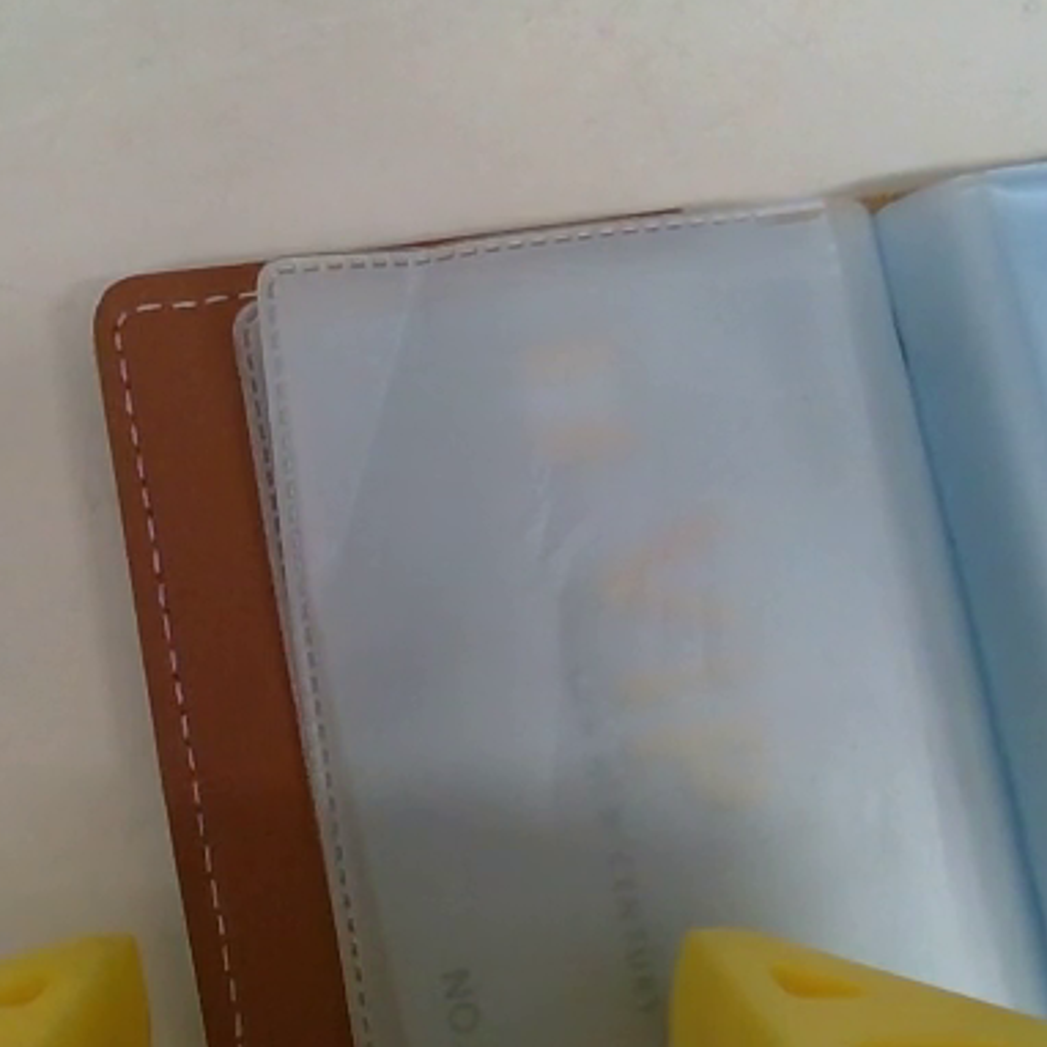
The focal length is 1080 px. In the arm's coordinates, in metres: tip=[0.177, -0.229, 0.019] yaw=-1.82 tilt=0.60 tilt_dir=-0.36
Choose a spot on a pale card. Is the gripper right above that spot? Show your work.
Pale card: at (637, 667)
Where the gripper would land: (407, 983)
Gap right in the picture ≈ 0.021 m
Gap up in the picture ≈ 0.027 m
Picture right, in the arm's axes = (cos(yaw), sin(yaw)) = (cos(-1.82), sin(-1.82)) = (-0.247, -0.969)
Picture up, in the arm's axes = (-sin(yaw), cos(yaw)) = (0.969, -0.247)
Move = gap right × picture right + gap up × picture up = 0.021 × (-0.247, -0.969) + 0.027 × (0.969, -0.247) = (0.021, -0.027) m
Goal = tip + move = (0.177, -0.229) + (0.021, -0.027) = (0.198, -0.256) m
Distance to move = √(0.021² + (-0.027)²) = 0.034 m
Lined up (within 0.02 m)? 0.034 ≥ 0.02, so no
